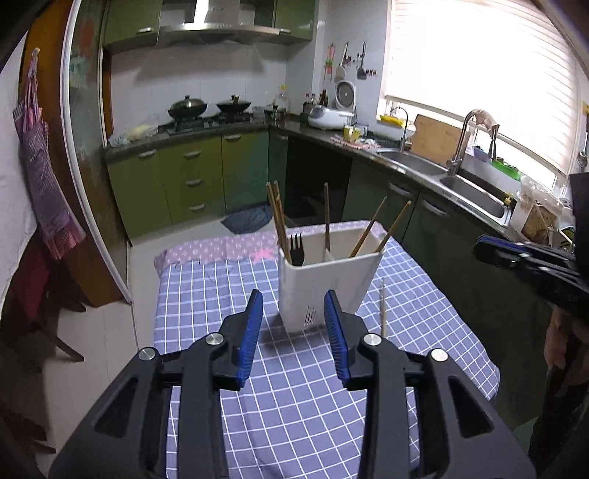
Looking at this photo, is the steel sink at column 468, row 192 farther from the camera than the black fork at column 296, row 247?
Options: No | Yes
Yes
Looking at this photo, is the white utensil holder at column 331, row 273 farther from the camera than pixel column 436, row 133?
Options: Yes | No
No
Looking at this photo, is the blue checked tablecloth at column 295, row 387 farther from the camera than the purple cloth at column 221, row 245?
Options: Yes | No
No
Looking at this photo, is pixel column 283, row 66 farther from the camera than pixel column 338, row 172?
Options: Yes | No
Yes
